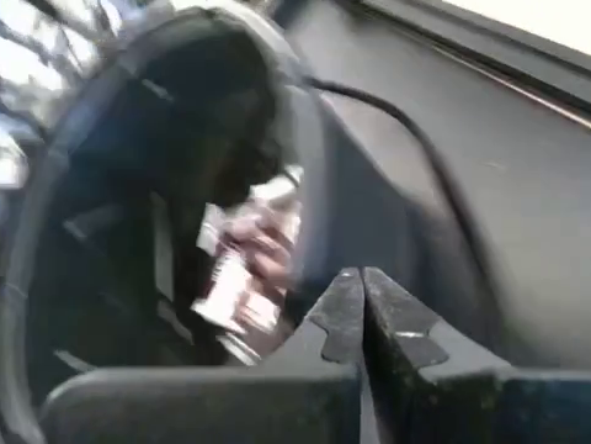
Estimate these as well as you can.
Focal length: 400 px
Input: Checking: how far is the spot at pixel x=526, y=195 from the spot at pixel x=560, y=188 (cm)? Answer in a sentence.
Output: A straight line from the spot at pixel x=526, y=195 to the spot at pixel x=560, y=188 would be 1.5 cm long.
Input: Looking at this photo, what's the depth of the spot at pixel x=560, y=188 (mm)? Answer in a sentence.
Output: In camera coordinates, the spot at pixel x=560, y=188 has a depth of 177 mm.
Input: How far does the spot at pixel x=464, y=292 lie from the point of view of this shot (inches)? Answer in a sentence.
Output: From the viewpoint of this photo, the spot at pixel x=464, y=292 is 7.5 in away.
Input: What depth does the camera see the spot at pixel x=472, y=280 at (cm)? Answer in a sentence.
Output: From the lens, the spot at pixel x=472, y=280 is about 19.1 cm away.
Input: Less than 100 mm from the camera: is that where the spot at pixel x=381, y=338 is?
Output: Yes.
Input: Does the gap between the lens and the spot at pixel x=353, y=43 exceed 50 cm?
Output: No.
